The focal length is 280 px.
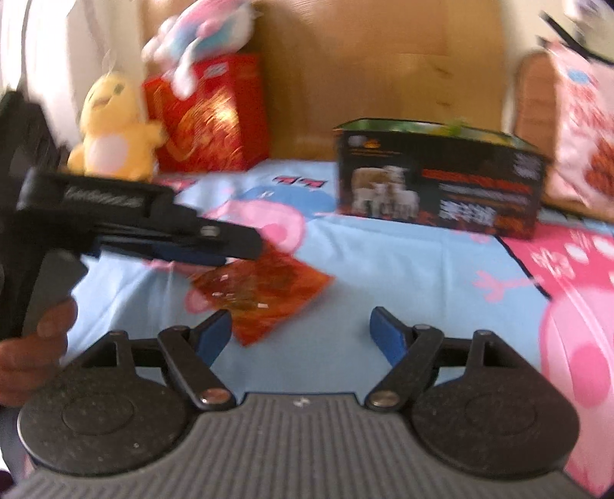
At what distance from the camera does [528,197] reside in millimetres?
185

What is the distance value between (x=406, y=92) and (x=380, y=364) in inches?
16.22

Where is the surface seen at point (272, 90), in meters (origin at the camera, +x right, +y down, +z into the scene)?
(-0.048, -0.287, 0.469)

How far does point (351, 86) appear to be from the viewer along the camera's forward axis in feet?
1.353

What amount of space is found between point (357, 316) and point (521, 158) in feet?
0.613

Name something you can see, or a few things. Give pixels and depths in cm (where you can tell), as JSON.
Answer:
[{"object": "wooden headboard", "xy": [384, 58], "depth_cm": 36.3}, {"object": "yellow plush chick", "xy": [111, 127], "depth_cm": 37.0}, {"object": "pink printed package", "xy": [583, 127]}]

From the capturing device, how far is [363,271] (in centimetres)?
20.3

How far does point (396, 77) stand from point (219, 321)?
17.16 inches

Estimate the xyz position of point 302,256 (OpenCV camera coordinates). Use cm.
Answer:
(0.3, 0.9, 22.8)

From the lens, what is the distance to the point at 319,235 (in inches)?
10.10

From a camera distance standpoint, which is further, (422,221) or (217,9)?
(217,9)

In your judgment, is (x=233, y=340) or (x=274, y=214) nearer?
(x=233, y=340)

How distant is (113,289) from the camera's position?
202mm

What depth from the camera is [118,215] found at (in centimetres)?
9.3

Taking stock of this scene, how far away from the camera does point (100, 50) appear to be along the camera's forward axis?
0.493 m

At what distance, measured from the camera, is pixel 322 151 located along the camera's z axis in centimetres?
49.0

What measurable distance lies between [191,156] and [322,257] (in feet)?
1.181

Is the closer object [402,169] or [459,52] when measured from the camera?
[402,169]
